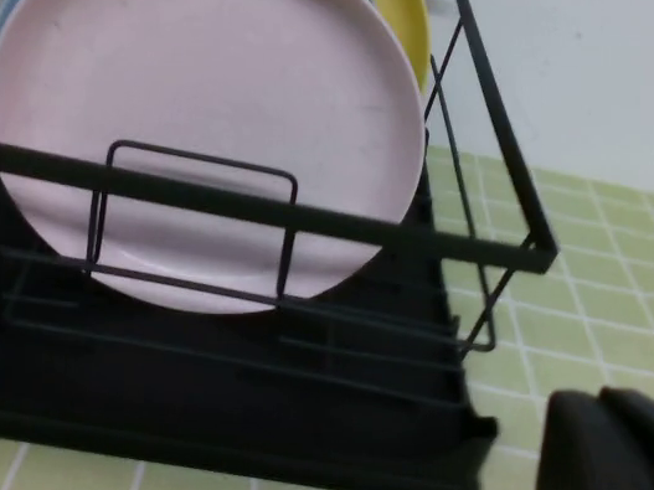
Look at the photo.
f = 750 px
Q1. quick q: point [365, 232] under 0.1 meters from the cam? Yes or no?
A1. no

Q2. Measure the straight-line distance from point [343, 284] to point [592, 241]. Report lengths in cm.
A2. 20.8

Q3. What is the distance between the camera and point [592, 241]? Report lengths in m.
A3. 0.515

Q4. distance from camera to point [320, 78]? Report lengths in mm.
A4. 318

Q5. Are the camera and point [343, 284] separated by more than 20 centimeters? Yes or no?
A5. yes

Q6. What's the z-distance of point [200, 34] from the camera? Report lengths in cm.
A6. 30.3

